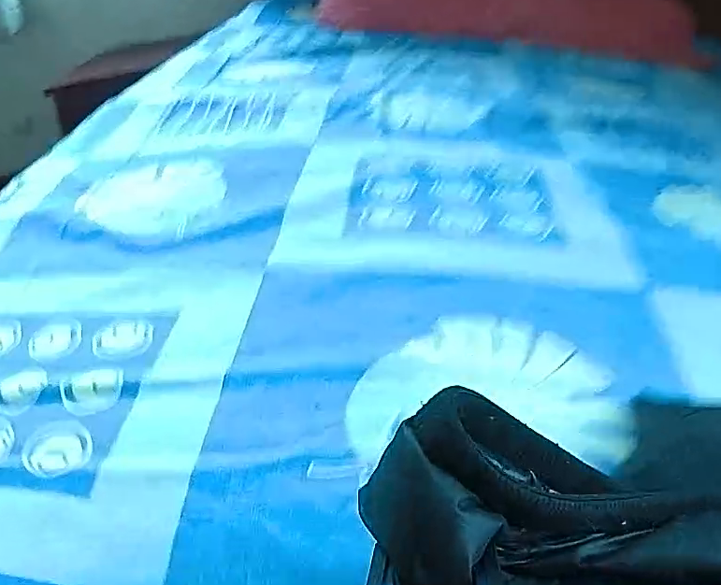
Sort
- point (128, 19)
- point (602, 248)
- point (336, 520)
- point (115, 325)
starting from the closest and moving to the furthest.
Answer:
point (336, 520)
point (115, 325)
point (602, 248)
point (128, 19)

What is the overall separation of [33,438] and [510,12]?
1.050 metres

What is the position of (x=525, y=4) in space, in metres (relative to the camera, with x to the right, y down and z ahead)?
(0.291, -0.578, 0.985)

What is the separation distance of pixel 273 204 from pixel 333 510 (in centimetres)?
27.0

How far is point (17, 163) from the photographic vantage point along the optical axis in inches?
68.91

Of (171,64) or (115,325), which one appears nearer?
(115,325)

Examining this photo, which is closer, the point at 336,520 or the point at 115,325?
the point at 336,520

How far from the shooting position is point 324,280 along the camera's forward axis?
0.343 metres

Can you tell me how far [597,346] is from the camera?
29.6 centimetres

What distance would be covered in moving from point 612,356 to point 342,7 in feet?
3.229

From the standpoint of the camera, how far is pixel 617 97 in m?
0.714

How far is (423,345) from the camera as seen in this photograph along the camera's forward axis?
294 millimetres

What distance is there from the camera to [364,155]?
503 millimetres

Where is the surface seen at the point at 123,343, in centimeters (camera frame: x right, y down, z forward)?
(-13.2, 2.3, 29.9)

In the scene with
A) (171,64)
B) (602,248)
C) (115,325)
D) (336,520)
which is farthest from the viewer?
(171,64)

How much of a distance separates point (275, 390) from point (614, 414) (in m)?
0.165

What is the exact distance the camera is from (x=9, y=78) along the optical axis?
1564 mm

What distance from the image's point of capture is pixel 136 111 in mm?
658

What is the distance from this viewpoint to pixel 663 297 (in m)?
0.334

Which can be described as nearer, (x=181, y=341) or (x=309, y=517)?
(x=309, y=517)

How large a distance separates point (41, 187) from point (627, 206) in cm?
53.3

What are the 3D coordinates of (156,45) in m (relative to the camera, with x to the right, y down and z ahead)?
(-0.584, -0.720, 1.449)

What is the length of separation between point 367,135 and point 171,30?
4.079 feet
